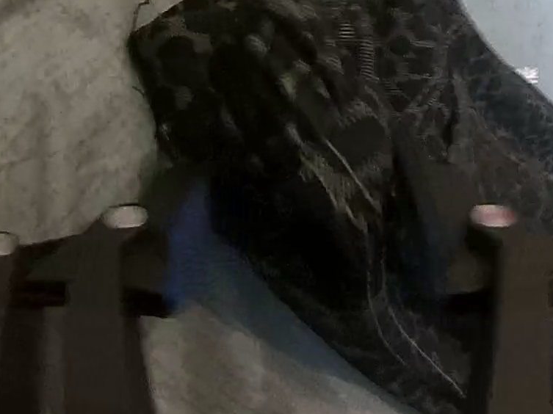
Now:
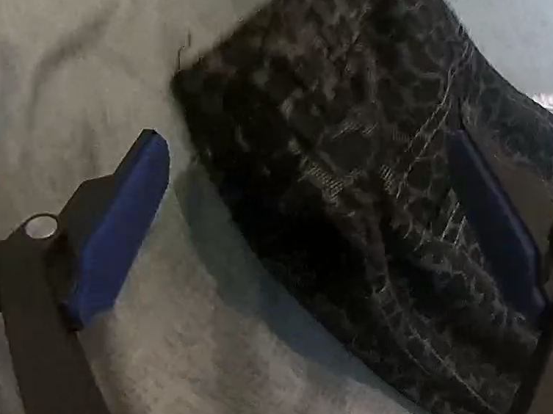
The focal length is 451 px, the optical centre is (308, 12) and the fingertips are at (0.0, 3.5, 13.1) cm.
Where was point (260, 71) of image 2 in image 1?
[256, 35]
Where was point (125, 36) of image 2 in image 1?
out of view
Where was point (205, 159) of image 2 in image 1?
[160, 136]
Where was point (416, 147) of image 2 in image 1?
[405, 123]
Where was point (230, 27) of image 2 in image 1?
out of view
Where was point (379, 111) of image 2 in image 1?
[378, 86]
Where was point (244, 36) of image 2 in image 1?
out of view
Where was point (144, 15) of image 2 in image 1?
out of view
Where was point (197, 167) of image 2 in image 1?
[156, 146]
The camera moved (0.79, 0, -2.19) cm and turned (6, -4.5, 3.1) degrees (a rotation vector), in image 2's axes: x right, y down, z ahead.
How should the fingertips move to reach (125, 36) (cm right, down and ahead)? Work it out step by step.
Match in image 1: out of view, so can't triangulate
Estimated depth ≈ 15.0 cm
Right of the camera ≈ -6.5 cm
Down from the camera ≈ 0.9 cm
From the fingertips = (right, down, depth) - fingertips = (-6.5, 0.9, 15.0) - (0.0, 3.5, 13.1) = (-6.5, -2.6, 1.9) cm
Between the fingers? no
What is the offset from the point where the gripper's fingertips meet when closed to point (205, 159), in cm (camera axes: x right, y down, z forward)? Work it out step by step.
Match in image 1: (160, 136)
Lens distortion: too large to triangulate
Estimated depth ≈ 14.0 cm
Right of the camera ≈ -3.4 cm
Down from the camera ≈ 4.9 cm
From the fingertips = (right, down, depth) - fingertips = (-3.4, 4.9, 14.0) - (0.0, 3.5, 13.1) = (-3.4, 1.4, 0.9) cm
Between the fingers? maybe
